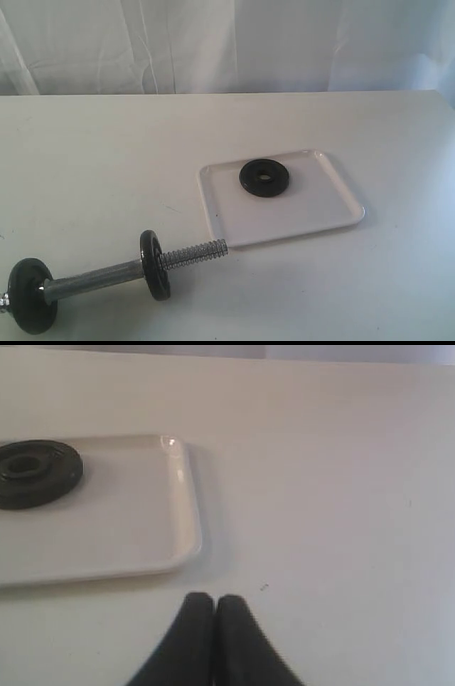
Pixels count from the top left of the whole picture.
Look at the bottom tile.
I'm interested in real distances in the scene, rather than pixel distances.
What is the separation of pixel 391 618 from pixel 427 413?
0.313 metres

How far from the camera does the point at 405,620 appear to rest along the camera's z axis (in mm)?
345

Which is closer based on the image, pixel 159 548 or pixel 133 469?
pixel 159 548

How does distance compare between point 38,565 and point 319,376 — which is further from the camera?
point 319,376

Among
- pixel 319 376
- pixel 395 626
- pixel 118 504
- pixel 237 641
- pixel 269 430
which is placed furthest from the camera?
pixel 319 376

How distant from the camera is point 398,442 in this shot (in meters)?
0.526

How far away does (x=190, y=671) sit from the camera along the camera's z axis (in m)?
0.083

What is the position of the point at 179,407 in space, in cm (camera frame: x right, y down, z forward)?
(-5.4, -12.2, 58.2)

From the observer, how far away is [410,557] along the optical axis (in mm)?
392

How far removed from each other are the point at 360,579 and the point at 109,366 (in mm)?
454

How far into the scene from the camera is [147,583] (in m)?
0.367

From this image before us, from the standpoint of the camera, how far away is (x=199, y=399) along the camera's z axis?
0.601 m

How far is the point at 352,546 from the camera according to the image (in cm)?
40.1

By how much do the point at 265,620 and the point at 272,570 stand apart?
0.154ft

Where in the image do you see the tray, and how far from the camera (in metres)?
[132, 542], 0.397 metres

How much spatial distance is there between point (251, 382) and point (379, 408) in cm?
15.7

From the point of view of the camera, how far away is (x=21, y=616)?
1.124 feet

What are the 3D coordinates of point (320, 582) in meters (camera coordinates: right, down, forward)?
(0.065, 0.046, 0.370)
